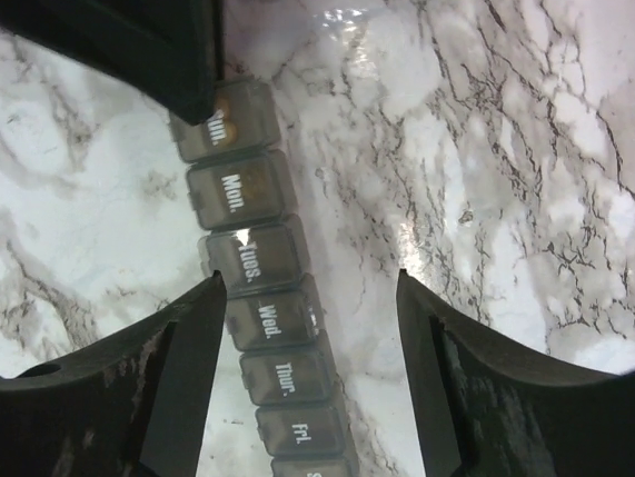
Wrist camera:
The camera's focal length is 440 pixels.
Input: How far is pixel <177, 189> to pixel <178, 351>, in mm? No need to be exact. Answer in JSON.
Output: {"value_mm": 112}
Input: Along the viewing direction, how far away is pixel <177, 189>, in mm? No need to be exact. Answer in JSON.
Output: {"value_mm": 201}
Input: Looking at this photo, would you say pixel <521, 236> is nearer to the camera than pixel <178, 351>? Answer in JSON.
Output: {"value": false}
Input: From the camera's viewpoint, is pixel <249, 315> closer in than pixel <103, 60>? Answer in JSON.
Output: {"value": false}
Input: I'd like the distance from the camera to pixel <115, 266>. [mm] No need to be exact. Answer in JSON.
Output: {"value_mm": 211}
